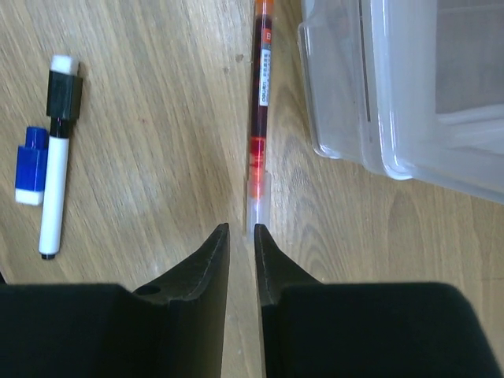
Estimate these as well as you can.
Determine the left-right offset of the white marker located at x=65, y=84 from the fingertips. [centimetres] A rough figure will do. Number only. Count left as positive. +9
Which way should the end effector shift to line up with the blue cap located at x=32, y=153, left or right? left
how far do I still have to push forward to be even with the white marker located at x=65, y=84
[centimetres] A rough figure will do. Number only. 6
